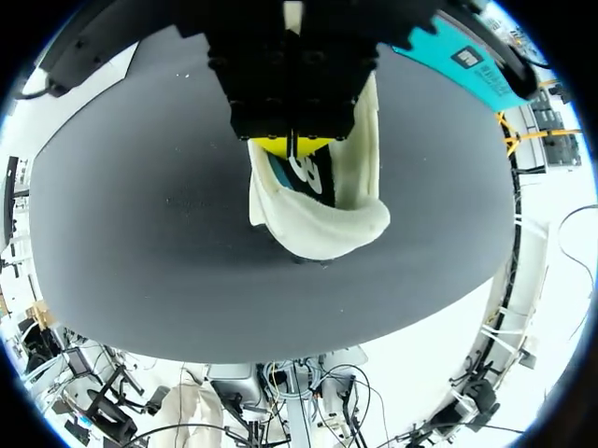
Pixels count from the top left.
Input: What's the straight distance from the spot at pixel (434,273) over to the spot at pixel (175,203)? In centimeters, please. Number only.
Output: 32.2
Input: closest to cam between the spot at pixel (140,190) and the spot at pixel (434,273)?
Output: spot at pixel (140,190)
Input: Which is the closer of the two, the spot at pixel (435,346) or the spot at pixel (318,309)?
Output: spot at pixel (318,309)
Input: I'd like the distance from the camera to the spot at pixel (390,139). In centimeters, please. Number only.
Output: 18.5
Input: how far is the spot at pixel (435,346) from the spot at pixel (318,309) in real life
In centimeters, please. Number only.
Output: 196.9
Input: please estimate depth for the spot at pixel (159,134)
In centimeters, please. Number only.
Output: 15.6
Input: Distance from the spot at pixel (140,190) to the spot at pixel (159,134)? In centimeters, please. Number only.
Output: 6.3
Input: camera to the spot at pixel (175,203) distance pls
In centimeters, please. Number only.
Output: 16.7
